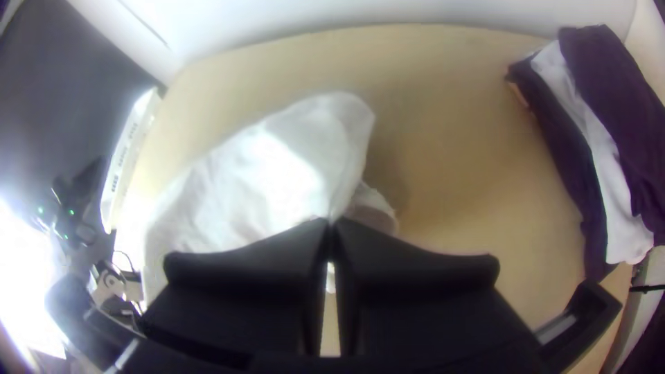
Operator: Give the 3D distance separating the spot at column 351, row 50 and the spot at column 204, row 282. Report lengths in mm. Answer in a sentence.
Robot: The distance of the spot at column 351, row 50 from the spot at column 204, row 282 is about 430 millimetres.
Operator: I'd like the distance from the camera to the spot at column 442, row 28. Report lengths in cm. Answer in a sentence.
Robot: The spot at column 442, row 28 lies at roughly 35.2 centimetres from the camera.
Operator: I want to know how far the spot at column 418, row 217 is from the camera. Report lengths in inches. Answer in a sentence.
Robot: Seen from the camera, the spot at column 418, row 217 lies at a depth of 10.1 inches.
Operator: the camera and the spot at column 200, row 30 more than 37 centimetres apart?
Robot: yes
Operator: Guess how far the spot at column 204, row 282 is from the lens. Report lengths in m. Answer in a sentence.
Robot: The camera is separated from the spot at column 204, row 282 by 0.037 metres.
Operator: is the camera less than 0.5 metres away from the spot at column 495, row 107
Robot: yes
